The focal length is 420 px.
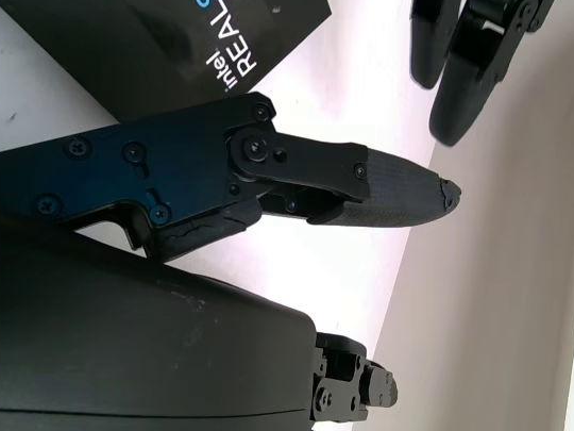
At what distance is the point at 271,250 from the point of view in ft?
0.934

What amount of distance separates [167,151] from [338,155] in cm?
4.0

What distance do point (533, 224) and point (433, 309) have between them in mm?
201

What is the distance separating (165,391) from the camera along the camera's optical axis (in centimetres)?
6.7

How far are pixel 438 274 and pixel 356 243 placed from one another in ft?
1.039

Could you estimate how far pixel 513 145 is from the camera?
684 millimetres

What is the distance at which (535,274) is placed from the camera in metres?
0.622

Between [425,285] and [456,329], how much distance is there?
0.255 ft

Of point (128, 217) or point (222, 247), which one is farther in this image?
point (222, 247)

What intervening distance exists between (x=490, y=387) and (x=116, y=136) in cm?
66.8

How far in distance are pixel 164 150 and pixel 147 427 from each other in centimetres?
4.8

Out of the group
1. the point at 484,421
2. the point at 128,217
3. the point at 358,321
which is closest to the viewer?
the point at 128,217

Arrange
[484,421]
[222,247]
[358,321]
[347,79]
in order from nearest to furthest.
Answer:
1. [222,247]
2. [347,79]
3. [358,321]
4. [484,421]

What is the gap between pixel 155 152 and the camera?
0.078 meters

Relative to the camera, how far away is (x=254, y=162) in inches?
3.43

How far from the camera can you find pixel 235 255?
0.831ft

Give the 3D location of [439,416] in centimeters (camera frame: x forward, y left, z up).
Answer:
(61.1, -22.2, -29.3)

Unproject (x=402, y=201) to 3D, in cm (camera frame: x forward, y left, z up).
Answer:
(11.0, -3.0, 0.4)

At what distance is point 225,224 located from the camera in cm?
8.7

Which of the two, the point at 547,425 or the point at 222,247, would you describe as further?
the point at 547,425

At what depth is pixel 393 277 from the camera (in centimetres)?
51.9

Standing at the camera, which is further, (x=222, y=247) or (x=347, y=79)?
(x=347, y=79)

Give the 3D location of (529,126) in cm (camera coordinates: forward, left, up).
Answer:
(68.4, -39.9, 14.7)
